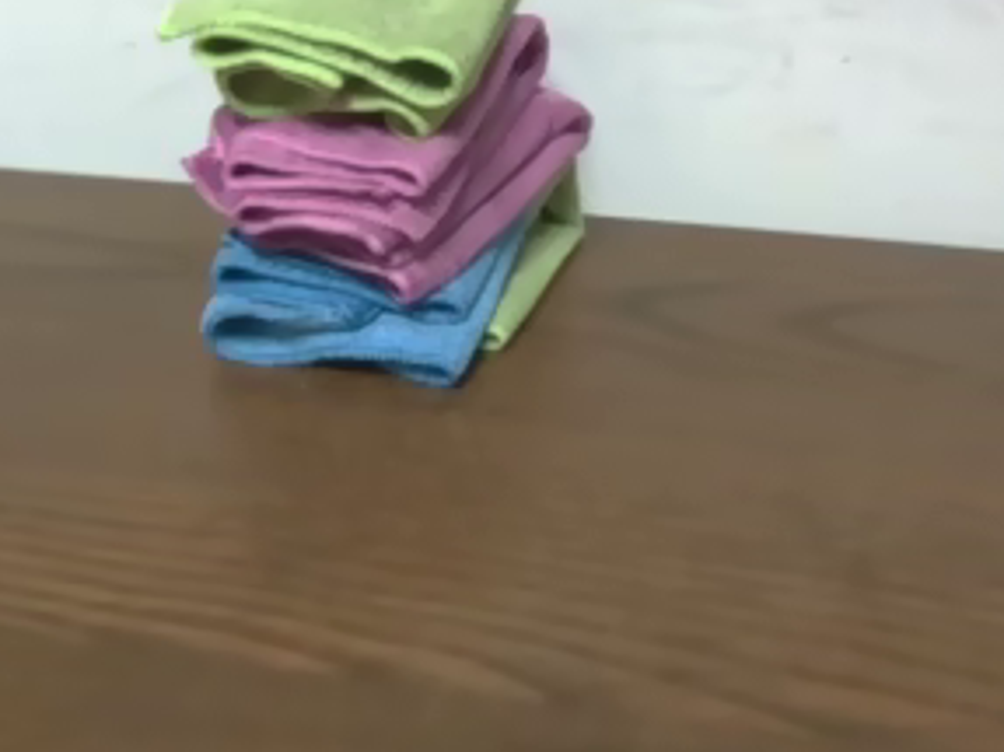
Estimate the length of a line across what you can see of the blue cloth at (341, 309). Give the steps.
Real span: about 12.3 cm
Edge pixels: (203, 317), (500, 300)
Span in pixels = sqrt((500 - 203)^2 + (317 - 300)^2) = 297 px
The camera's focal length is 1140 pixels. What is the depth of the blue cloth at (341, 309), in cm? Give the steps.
Depth = focal length * real span / span in pixels = 1140 * 12.3 / 297 = 47.2 cm
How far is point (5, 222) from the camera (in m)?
0.593
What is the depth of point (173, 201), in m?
0.626
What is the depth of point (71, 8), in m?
0.635
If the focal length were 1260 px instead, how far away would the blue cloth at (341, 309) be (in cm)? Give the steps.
Depth = focal length * real span / span in pixels = 1260 * 12.3 / 297 = 52.2 cm
